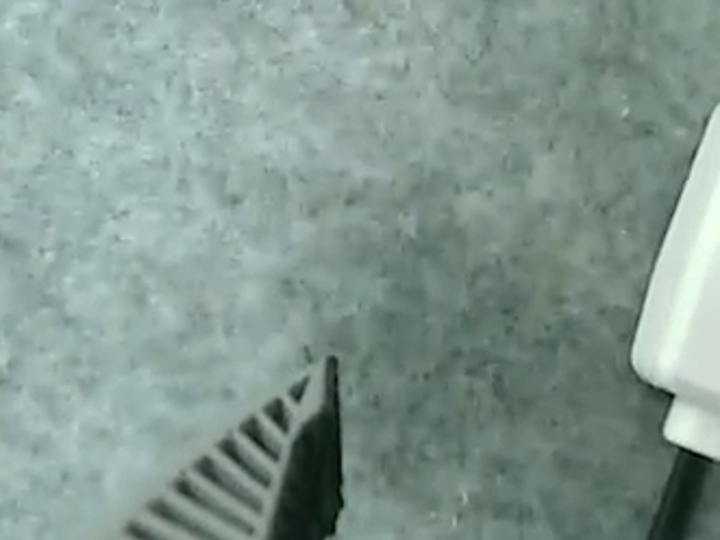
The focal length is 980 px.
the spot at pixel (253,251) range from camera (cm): 16
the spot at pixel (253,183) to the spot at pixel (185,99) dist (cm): 2
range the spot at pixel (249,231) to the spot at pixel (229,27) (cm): 3
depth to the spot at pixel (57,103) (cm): 16
